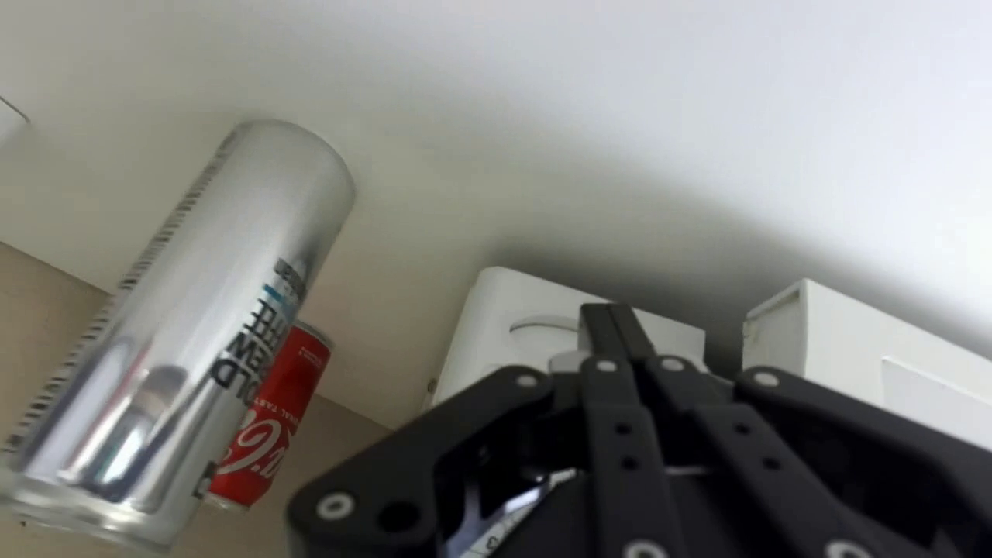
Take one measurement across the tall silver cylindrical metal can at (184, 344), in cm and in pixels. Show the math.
Real size ≈ 15.0 cm
Edges: (66, 529), (318, 137)
Size in the image = √((318 - 66)² + (529 - 137)²) = 466 px
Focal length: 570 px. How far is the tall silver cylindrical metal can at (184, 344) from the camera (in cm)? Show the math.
Distance from the camera = focal length · real size / size in the image = 570 · 15.0 / 466 = 18.3 cm
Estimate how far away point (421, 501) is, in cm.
8.7
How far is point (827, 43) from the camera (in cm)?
14.6
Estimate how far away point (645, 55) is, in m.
0.162
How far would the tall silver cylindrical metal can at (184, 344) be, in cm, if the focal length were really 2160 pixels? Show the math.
Distance from the camera = focal length · real size / size in the image = 2160 · 15.0 / 466 = 69.5 cm
